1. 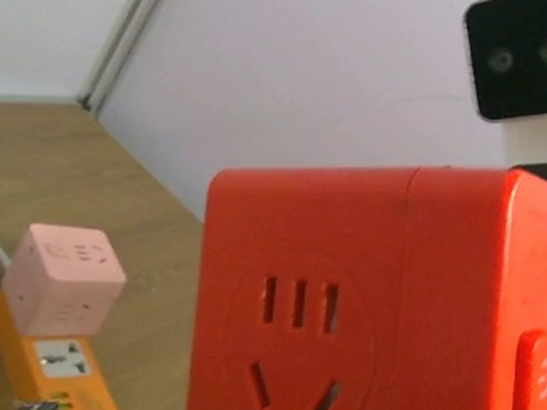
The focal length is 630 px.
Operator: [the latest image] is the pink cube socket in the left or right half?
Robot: left
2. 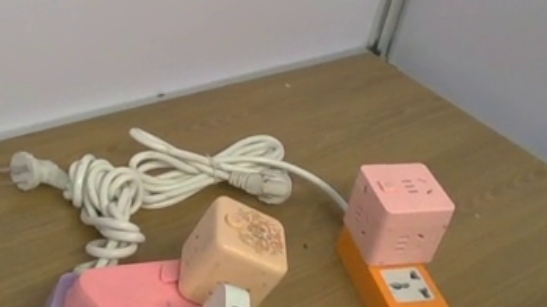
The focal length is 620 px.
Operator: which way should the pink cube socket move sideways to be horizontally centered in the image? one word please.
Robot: left
